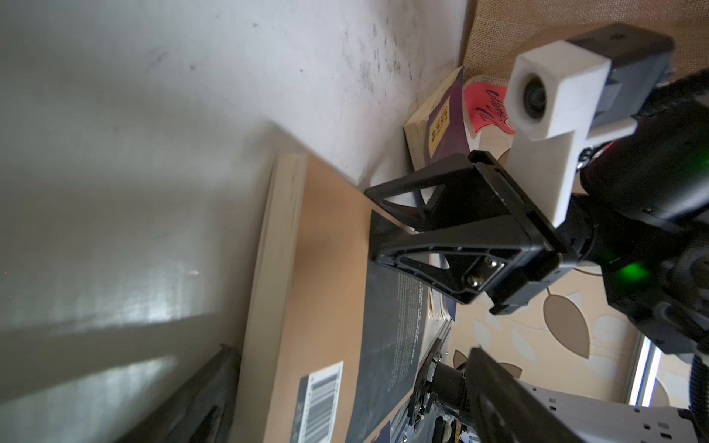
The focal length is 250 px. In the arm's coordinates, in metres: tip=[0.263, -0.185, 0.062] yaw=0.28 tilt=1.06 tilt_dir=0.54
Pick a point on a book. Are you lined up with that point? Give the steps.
Book: at (336, 323)
Spot straight below the gripper: (311, 340)
Offset right in the image ≈ 0.019 m
Offset up in the image ≈ -0.003 m
Image right, in the arm's axes = (cos(yaw), sin(yaw)) = (cos(0.28), sin(0.28)) = (0.961, 0.276)
Image up, in the arm's axes = (-sin(yaw), cos(yaw)) = (-0.276, 0.961)
Move = offset right · image right + offset up · image up = 0.019 · (0.961, 0.276) + (-0.003) · (-0.276, 0.961) = (0.019, 0.002) m
New position = tip + move = (0.263, -0.185) + (0.019, 0.002) = (0.282, -0.183) m
Length of the move = √(0.019² + 0.002²) = 0.019 m
Lined up (within 0.02 m)? 0.019 < 0.02, so yes
